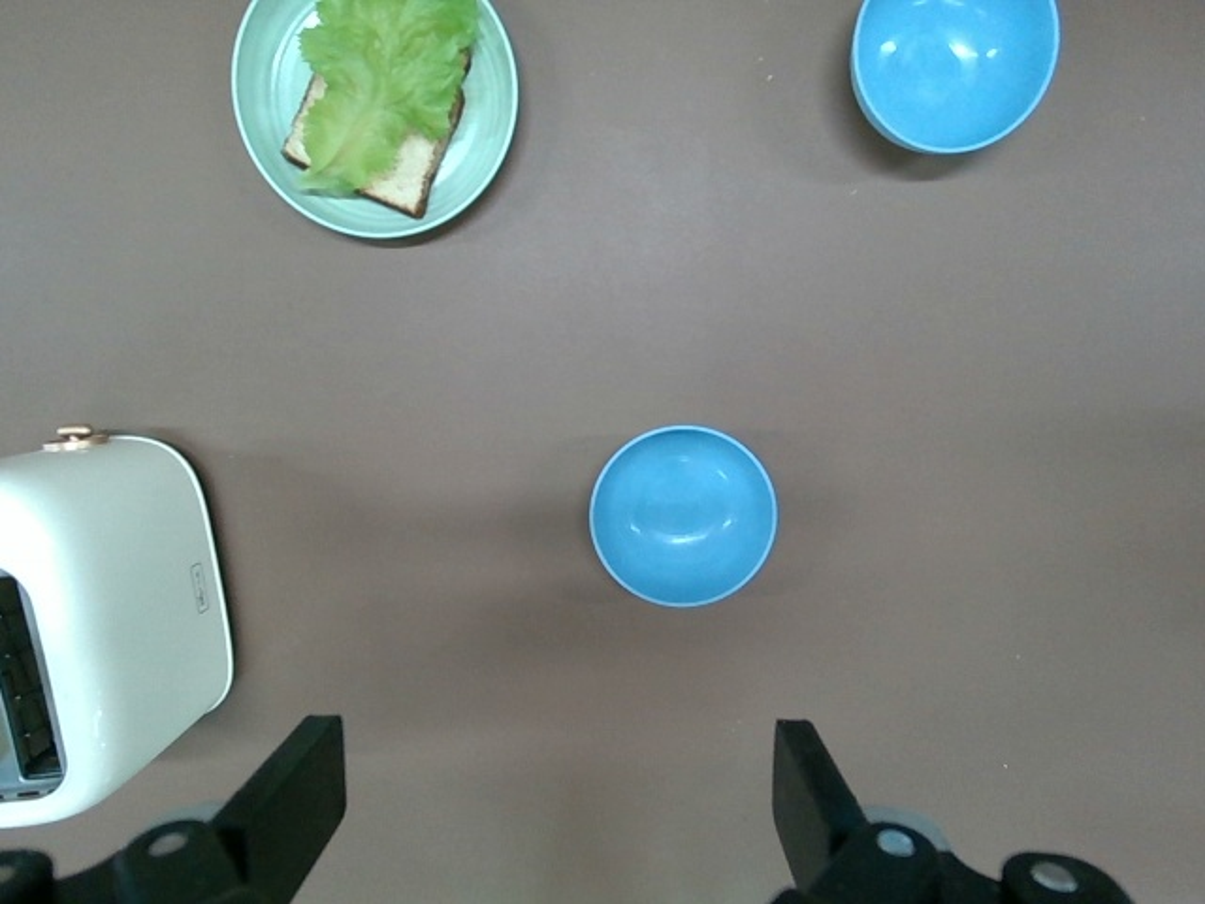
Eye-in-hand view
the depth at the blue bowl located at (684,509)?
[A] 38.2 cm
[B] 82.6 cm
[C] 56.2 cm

C

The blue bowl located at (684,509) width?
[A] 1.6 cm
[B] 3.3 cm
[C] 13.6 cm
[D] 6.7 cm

C

